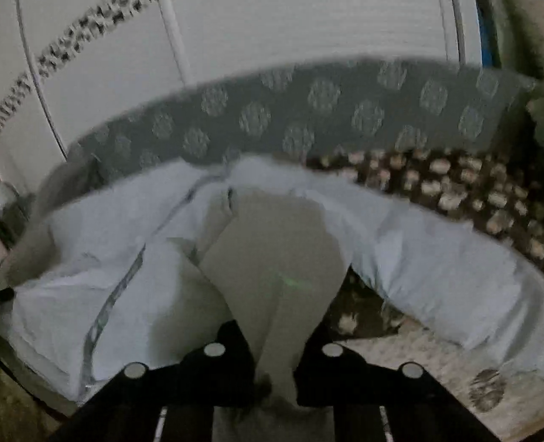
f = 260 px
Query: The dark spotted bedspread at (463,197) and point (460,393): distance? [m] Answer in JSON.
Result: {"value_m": 0.331}
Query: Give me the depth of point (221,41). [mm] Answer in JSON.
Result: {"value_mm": 693}
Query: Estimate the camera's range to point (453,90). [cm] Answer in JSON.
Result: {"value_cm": 44.2}
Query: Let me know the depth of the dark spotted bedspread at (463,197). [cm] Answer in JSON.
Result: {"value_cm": 36.7}
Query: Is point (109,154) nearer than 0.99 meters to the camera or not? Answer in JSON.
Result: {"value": true}
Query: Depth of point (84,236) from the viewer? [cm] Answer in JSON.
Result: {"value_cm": 42.1}
